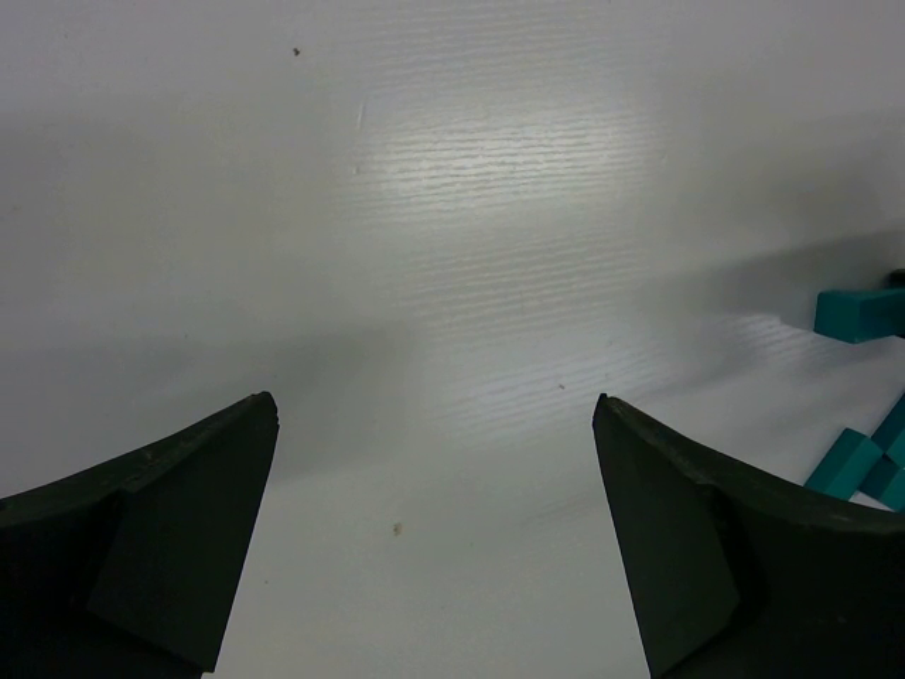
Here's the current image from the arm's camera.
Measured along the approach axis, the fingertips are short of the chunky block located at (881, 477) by three inches.
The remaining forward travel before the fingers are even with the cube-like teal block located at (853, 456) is three inches.
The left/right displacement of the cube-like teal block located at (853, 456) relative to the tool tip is ten inches to the right.
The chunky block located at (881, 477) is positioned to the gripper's right.
